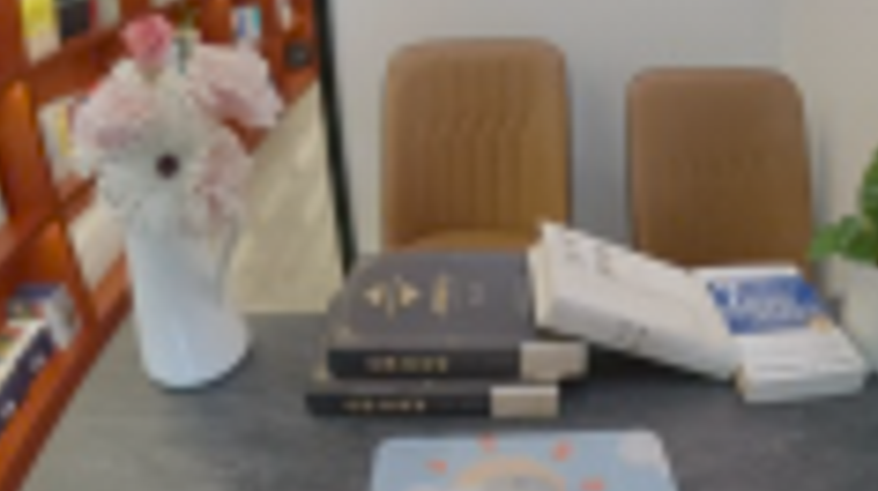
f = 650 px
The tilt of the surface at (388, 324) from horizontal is 1 deg.
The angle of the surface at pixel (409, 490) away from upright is 89 deg.
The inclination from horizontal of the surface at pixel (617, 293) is 21 deg.
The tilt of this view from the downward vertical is 61 deg.
